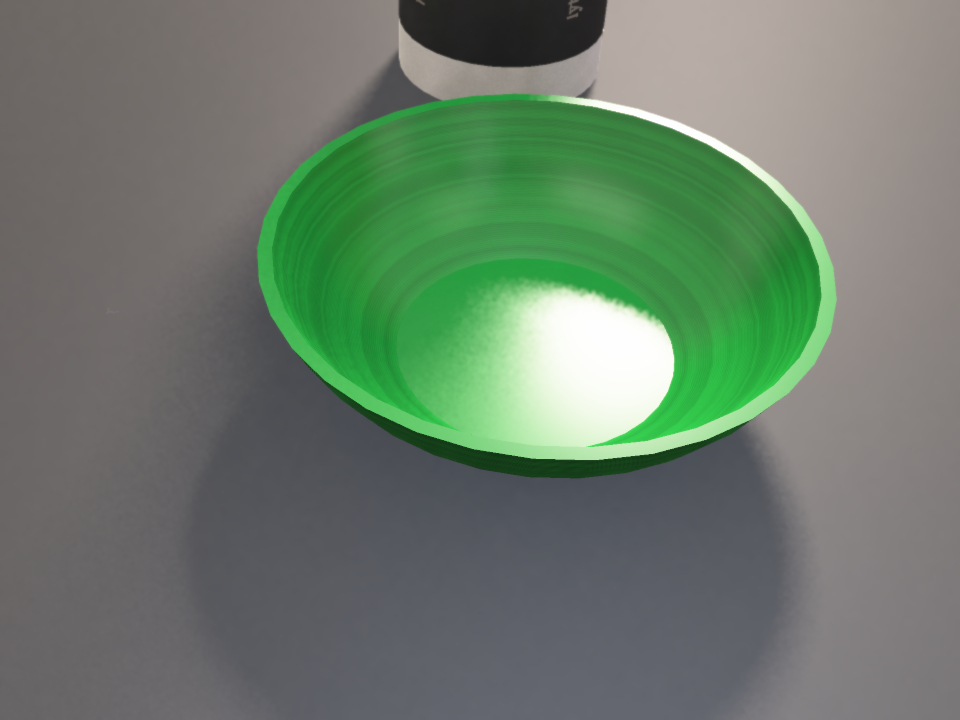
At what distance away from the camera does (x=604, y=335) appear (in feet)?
0.831

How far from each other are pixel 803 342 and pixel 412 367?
8.5 cm

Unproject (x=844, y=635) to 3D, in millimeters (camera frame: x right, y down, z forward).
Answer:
(68, 52, 203)

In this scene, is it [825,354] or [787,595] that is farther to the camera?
[825,354]

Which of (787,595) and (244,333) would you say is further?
(244,333)

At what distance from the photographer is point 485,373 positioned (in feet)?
0.795

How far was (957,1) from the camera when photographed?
39.9cm

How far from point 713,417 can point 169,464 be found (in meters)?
0.112

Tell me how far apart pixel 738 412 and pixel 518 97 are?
4.42 inches

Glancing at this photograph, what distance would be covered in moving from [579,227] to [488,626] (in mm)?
113

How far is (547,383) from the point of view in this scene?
0.791 feet

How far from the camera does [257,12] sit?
1.207 ft

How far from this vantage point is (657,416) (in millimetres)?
233

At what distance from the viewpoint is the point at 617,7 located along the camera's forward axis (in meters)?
0.383

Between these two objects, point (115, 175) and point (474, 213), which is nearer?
point (474, 213)

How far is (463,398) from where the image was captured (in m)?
0.237

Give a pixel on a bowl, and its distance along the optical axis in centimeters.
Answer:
[545,283], 26.6 centimeters

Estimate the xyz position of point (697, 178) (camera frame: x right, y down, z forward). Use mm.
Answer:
(53, -44, 262)
